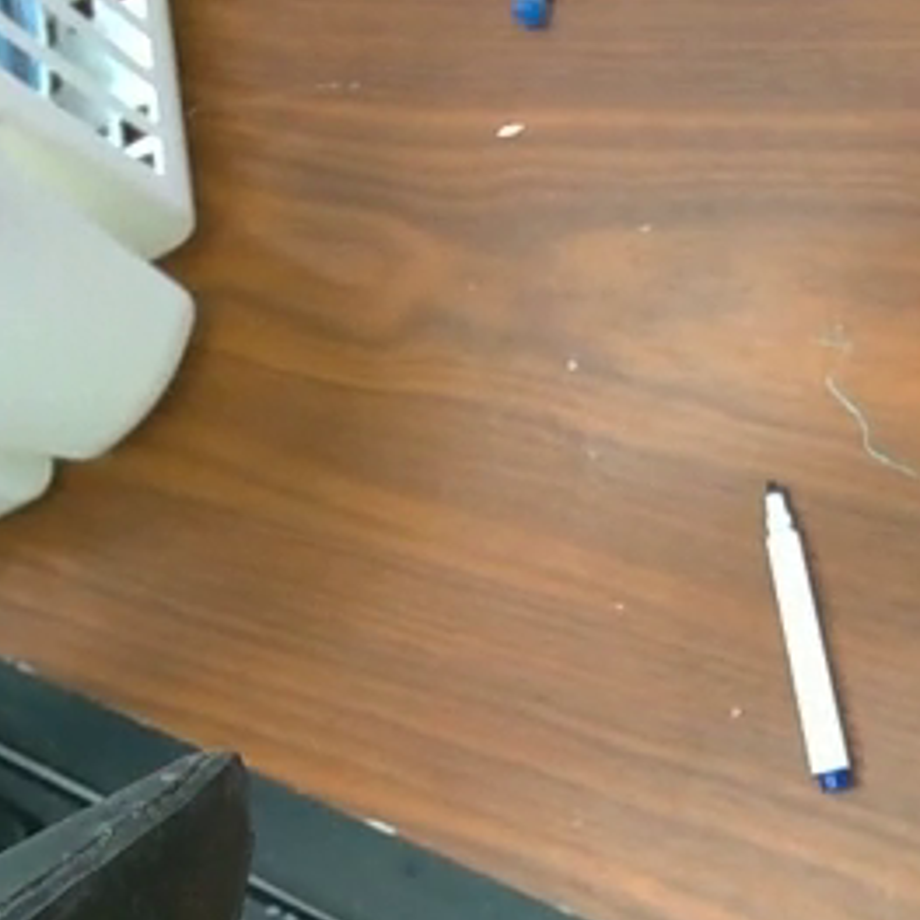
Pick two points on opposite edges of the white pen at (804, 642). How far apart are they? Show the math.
Actual span ≈ 8.6 cm
Edge pixels: (773, 484), (834, 789)
Apparent span = √((834 - 773)² + (789 - 484)²) = 311 px
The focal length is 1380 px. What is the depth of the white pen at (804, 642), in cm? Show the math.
Depth = focal length × actual span / apparent span = 1380 × 8.6 / 311 = 38.2 cm
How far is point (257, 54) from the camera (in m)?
0.509
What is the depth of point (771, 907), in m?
0.369
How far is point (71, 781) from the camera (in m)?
0.496
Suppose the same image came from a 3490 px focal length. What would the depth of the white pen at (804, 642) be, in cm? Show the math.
Depth = focal length × actual span / apparent span = 3490 × 8.6 / 311 = 96.5 cm
